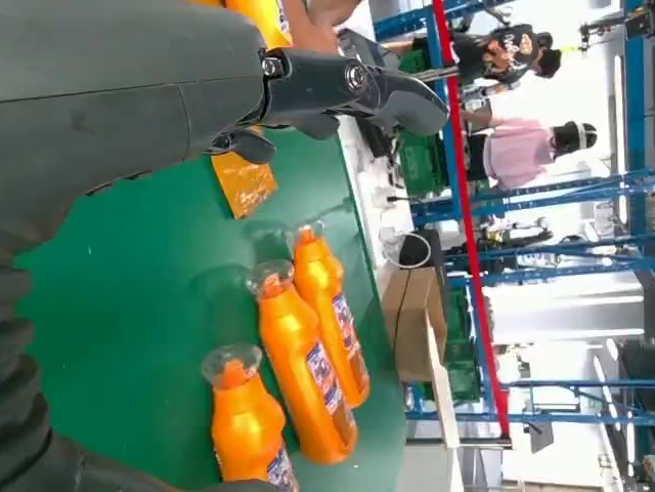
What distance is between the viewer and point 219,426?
41.9 cm

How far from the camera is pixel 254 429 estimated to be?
1.373 ft

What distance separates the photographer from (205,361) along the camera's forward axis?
42.9 cm

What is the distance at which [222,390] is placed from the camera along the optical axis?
1.373 ft

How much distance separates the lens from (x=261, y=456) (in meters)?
0.416

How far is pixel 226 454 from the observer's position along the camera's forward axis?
0.416m

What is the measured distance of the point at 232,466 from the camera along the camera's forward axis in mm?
416

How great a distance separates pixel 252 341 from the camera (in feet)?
1.738
